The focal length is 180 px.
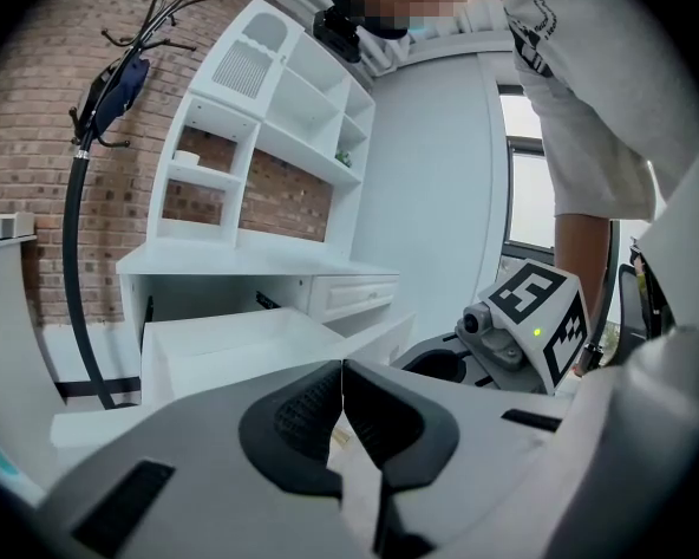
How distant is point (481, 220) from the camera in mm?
974

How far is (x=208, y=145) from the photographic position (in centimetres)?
58.4

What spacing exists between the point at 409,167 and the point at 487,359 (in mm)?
1470

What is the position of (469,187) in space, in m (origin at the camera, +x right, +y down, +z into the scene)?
(0.810, -0.612, 0.991)

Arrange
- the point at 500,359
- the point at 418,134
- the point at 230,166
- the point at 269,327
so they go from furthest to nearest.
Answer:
1. the point at 418,134
2. the point at 230,166
3. the point at 269,327
4. the point at 500,359

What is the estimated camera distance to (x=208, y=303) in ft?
2.35

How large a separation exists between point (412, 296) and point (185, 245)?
128.9cm

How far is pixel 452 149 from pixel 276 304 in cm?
149.4

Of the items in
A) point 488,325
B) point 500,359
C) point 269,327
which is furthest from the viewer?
point 269,327

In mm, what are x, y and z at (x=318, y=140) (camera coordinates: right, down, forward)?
(-181, -832, 885)

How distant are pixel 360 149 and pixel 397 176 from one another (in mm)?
374

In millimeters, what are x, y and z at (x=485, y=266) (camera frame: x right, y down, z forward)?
(866, -77, 979)

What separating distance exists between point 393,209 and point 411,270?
483 mm

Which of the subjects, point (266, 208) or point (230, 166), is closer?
point (230, 166)

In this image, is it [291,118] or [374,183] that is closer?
[291,118]

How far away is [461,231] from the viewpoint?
3.446ft

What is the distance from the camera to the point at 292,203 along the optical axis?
1.07 m

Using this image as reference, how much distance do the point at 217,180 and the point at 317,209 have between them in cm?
78.7

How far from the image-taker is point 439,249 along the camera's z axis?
113.7cm

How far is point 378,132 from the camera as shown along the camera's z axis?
1.32 metres

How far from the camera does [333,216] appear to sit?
1.25 m

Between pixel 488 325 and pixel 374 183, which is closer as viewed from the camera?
pixel 488 325

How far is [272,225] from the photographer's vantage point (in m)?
1.00
